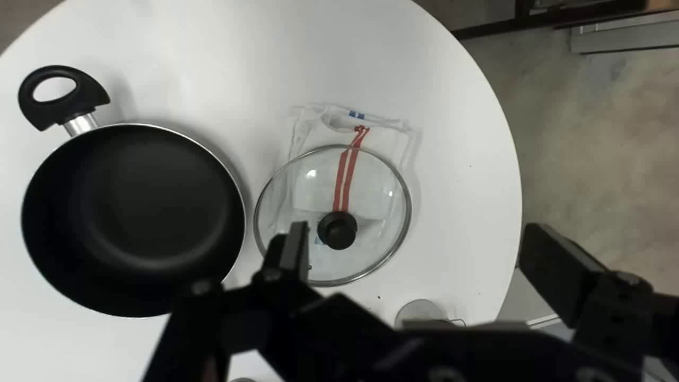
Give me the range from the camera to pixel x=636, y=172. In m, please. about 1.708 meters
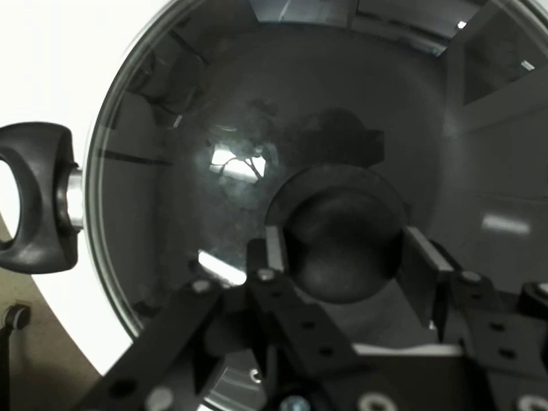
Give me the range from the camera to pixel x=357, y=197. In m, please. about 0.166 meters
